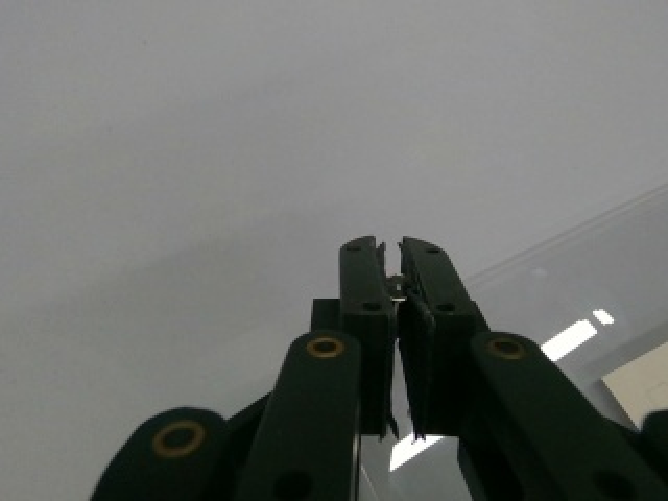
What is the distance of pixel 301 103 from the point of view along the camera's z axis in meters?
0.19

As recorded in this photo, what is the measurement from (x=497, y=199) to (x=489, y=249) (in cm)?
2.3

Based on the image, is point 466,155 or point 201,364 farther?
point 466,155

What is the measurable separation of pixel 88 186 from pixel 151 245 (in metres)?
0.03

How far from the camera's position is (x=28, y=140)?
0.17 meters

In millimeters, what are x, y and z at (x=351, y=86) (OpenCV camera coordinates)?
(8, -71, 197)

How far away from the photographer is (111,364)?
0.14 m

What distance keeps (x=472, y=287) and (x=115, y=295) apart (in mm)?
122

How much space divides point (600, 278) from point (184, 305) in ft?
0.49

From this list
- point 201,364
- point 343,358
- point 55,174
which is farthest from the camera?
point 55,174

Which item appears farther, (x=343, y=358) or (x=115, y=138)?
(x=115, y=138)

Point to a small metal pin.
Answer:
(391, 280)

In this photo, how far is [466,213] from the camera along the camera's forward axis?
0.17 meters

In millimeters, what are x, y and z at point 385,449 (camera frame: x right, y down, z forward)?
(14, 55, 126)

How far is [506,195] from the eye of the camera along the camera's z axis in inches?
7.08

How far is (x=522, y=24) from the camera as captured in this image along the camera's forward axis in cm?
22.4

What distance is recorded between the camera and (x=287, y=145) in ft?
0.59

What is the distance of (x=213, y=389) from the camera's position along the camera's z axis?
140 mm
